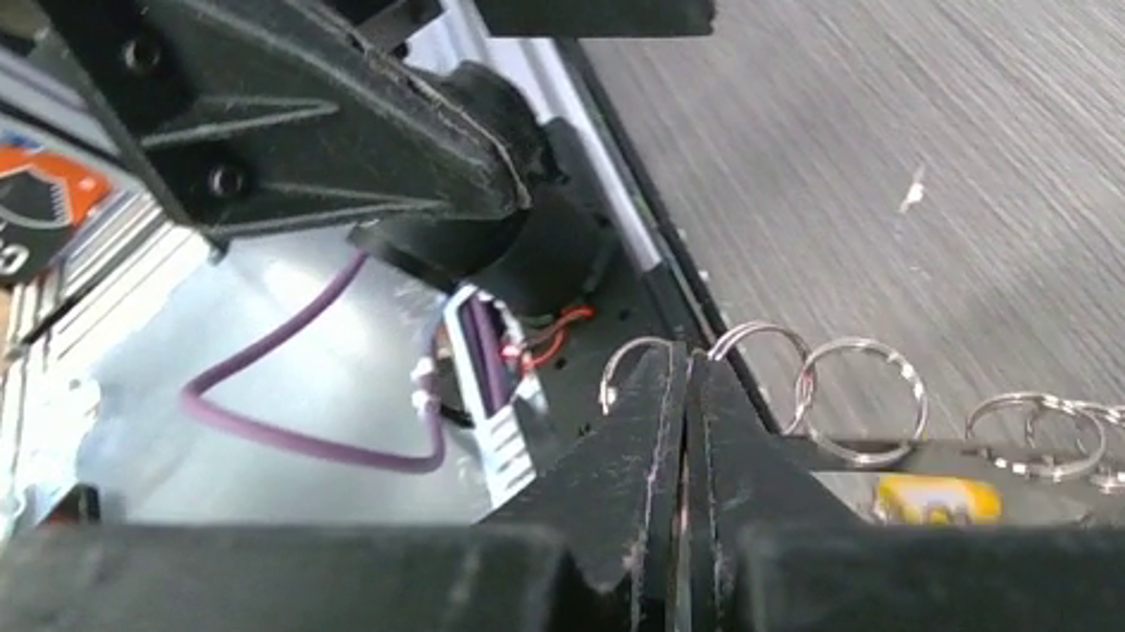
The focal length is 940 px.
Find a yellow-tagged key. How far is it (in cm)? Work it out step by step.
Pixel: (906, 499)
Endpoints: (875, 499), (999, 499)
Apparent span = 999 − 875 = 124 px
True span ≈ 4.4 cm
Distance from the camera = focal length × true span ÷ apparent span = 940 × 4.4 ÷ 124 = 33.4 cm
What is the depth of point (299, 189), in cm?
19.4
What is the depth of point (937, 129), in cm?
39.8
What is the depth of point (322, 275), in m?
0.599
